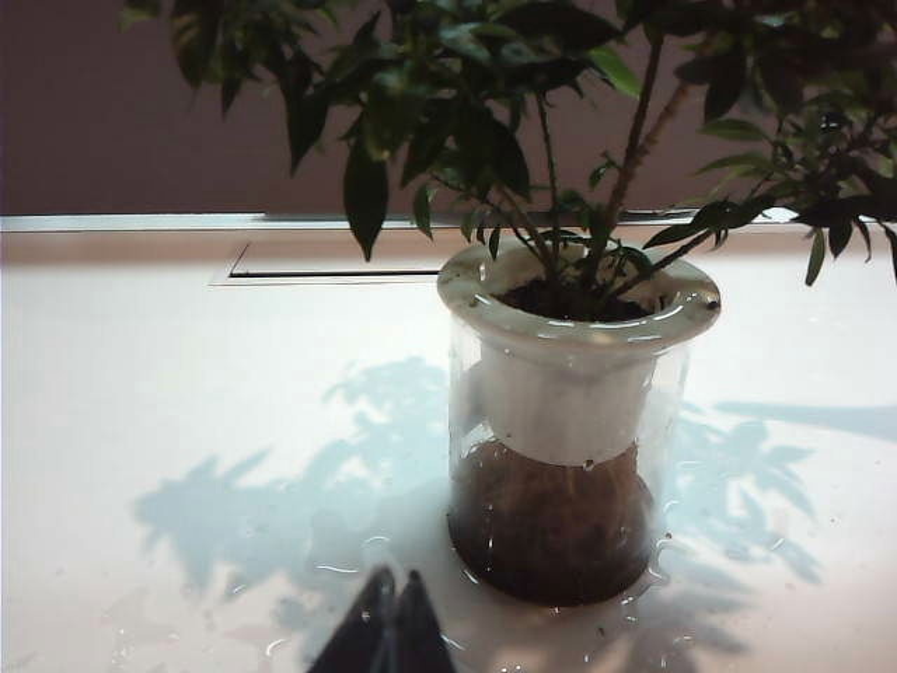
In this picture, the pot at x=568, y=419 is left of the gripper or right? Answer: right
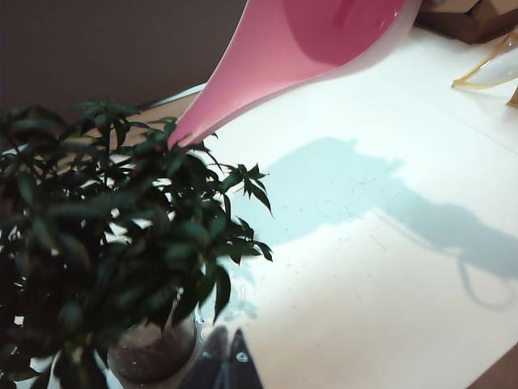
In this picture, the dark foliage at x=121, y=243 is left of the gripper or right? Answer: left
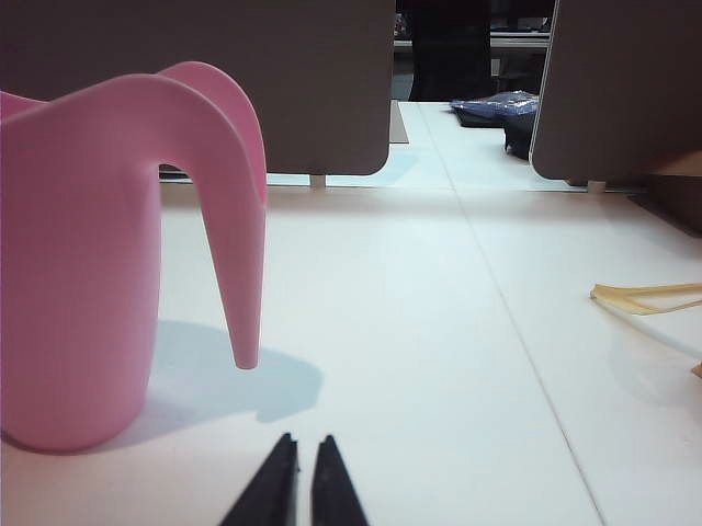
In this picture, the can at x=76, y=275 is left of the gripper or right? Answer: left
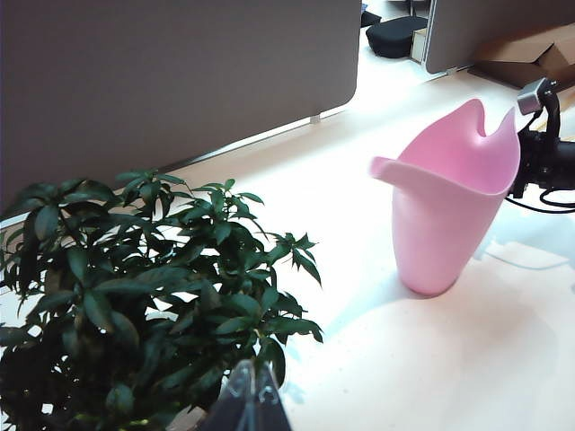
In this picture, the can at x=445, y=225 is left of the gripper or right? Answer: right
